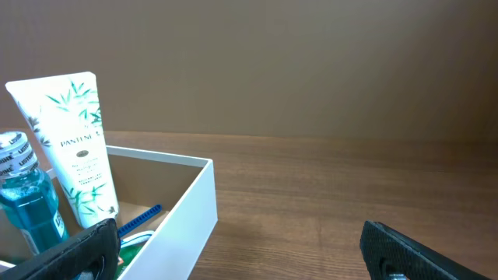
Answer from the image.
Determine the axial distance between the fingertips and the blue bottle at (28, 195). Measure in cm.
10.0 centimetres
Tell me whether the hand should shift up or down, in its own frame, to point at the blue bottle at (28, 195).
Down
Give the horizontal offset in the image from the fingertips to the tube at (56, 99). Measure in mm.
198 millimetres left
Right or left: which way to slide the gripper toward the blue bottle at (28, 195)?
Left
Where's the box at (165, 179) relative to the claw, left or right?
Left
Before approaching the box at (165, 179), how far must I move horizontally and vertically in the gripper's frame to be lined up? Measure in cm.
11.6 centimetres left; 12.8 centimetres down
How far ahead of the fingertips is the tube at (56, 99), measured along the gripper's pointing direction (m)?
0.179 metres
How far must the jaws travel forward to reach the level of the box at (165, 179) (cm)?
22.7 centimetres
